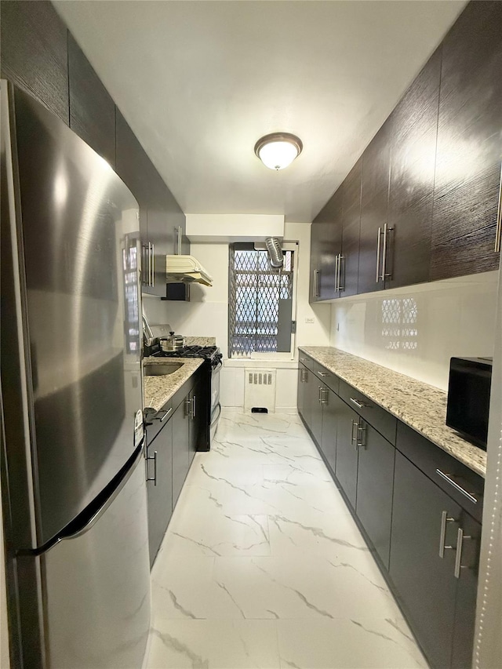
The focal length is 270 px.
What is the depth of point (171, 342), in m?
2.844
